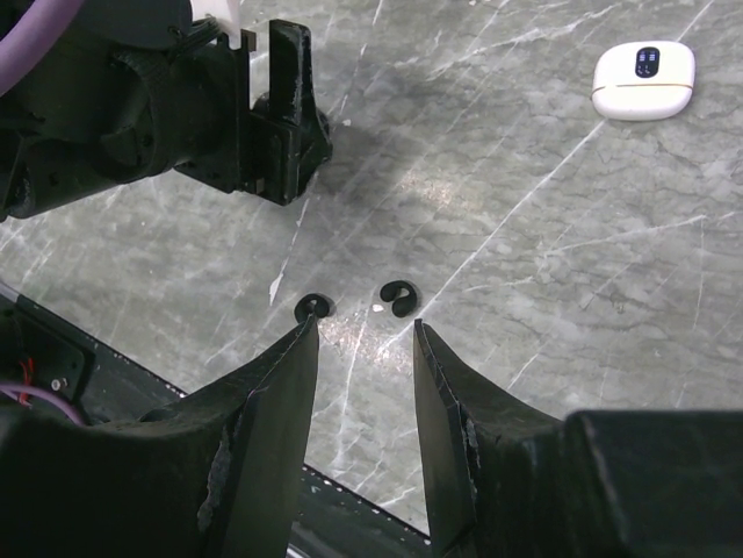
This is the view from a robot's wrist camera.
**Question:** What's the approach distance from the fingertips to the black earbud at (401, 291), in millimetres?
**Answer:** The black earbud at (401, 291) is 122 millimetres ahead.

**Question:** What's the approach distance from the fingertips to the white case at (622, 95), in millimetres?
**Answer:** The white case at (622, 95) is 177 millimetres ahead.

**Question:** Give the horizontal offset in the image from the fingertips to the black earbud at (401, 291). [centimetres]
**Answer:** 1.9 centimetres to the right to line up with the black earbud at (401, 291).

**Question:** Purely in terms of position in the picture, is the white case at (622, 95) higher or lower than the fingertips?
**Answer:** In the picture, the white case at (622, 95) appears higher than the fingertips.

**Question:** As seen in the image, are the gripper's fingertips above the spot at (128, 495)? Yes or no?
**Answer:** Yes.

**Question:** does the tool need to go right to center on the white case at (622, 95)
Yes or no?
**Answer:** Yes.

